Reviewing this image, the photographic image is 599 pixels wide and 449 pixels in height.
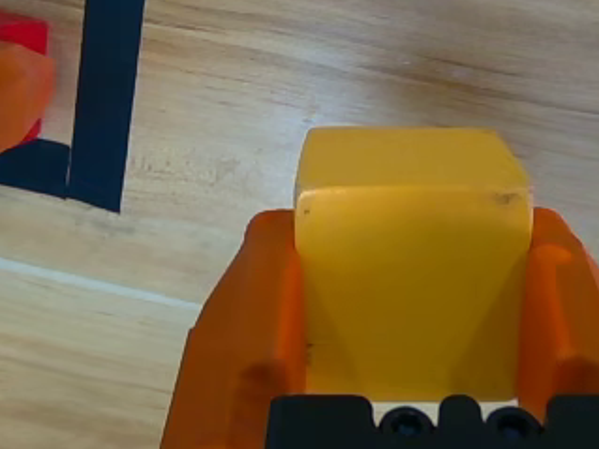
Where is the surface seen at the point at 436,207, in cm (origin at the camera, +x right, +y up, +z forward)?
(2.4, 0.3, 12.5)

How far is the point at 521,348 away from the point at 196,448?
6.6 centimetres

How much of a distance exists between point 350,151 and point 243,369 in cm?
5.4

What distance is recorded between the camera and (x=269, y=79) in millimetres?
243

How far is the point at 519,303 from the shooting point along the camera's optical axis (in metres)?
0.131

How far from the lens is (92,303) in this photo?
28.1 centimetres

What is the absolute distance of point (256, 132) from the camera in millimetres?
249

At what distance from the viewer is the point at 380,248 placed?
129 millimetres

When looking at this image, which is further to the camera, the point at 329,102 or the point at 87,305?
the point at 87,305

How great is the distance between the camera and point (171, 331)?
0.278 m

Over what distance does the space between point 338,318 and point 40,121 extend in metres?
0.160

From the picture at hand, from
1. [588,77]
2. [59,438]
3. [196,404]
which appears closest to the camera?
[196,404]

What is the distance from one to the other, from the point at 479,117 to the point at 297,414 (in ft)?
0.562

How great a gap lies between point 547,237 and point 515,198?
0.034ft

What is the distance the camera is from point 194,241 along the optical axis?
0.266 meters

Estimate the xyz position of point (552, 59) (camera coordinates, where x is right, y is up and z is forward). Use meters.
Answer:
(0.080, 0.052, 0.223)

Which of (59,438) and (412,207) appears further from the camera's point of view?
(59,438)

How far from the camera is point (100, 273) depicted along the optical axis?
27.6cm

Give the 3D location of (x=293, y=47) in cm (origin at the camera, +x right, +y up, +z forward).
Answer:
(-0.2, 5.7, 23.8)

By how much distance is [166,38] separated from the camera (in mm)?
245

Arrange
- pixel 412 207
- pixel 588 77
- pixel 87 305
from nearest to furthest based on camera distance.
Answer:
pixel 412 207 < pixel 588 77 < pixel 87 305

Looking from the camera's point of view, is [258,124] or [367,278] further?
[258,124]

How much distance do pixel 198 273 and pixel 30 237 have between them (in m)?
0.063
